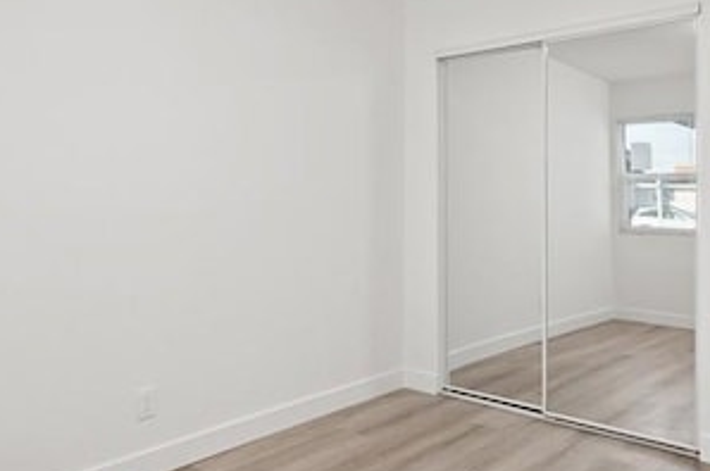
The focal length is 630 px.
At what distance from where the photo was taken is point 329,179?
370 cm

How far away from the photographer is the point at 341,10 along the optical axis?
3.75m

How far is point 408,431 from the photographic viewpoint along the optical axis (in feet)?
11.3

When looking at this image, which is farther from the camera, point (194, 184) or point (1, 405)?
point (194, 184)

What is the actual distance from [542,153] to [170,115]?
2.20 metres

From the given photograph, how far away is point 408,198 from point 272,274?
124 centimetres

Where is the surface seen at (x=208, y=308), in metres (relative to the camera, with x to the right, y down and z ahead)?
(-0.71, 0.35, 3.10)

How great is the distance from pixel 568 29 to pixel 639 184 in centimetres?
120

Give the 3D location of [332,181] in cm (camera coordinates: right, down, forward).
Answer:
(-13, -33, 372)

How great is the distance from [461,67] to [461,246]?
1184 mm

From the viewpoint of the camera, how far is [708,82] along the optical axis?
2.94 metres

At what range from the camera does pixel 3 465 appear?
8.05 ft

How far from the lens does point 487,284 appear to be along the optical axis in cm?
424

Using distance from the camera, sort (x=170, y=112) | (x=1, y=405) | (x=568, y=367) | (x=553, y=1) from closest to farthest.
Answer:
(x=1, y=405) < (x=170, y=112) < (x=553, y=1) < (x=568, y=367)

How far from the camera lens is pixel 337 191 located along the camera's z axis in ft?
12.3

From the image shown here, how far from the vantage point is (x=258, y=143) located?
3300 mm

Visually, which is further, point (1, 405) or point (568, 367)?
point (568, 367)

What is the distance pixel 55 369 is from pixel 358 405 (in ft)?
6.09

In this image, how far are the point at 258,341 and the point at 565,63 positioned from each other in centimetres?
246

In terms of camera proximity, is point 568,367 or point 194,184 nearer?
point 194,184

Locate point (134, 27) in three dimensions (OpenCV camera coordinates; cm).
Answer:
(-98, -93, 277)

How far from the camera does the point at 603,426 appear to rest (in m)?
3.41

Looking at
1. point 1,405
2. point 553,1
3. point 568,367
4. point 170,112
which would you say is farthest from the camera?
point 568,367
